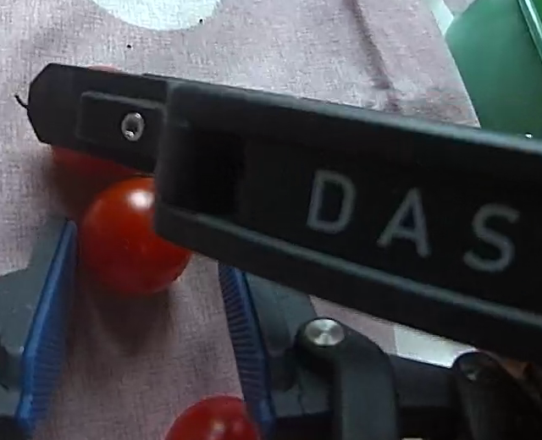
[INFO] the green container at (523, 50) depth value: 19.4cm
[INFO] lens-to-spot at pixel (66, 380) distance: 11.5cm
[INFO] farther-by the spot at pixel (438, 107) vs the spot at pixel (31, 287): 11.2cm
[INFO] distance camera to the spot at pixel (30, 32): 13.2cm
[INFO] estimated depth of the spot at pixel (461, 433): 7.3cm
